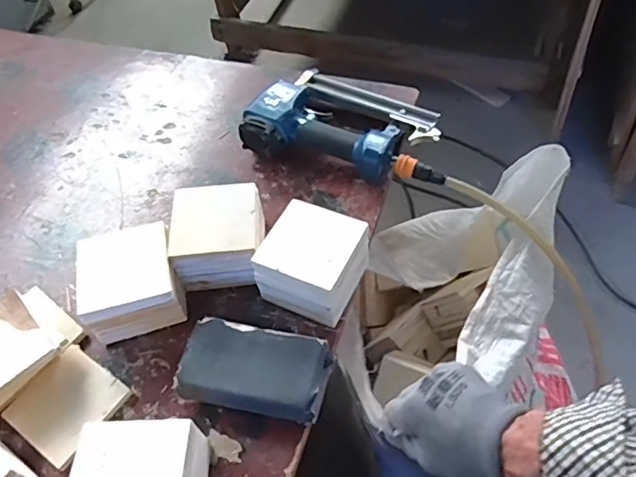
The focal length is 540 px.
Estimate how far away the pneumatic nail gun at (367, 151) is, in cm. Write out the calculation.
Edges: (259, 94), (435, 141)
Actual size ≈ 24.3 cm
Apparent size = √((435 - 259)² + (141 - 94)²) = 182 px
Depth = focal length · actual size / apparent size = 540 · 24.3 / 182 = 72.1 cm
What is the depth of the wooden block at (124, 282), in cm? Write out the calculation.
Edges: (78, 319), (183, 289)
Actual size ≈ 11.7 cm
Apparent size = √((183 - 78)² + (319 - 289)²) = 109 px
Depth = focal length · actual size / apparent size = 540 · 11.7 / 109 = 58.0 cm
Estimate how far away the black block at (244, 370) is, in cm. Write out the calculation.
Edges: (183, 353), (327, 383)
Actual size ≈ 14.6 cm
Apparent size = √((327 - 183)² + (383 - 353)²) = 147 px
Depth = focal length · actual size / apparent size = 540 · 14.6 / 147 = 53.6 cm
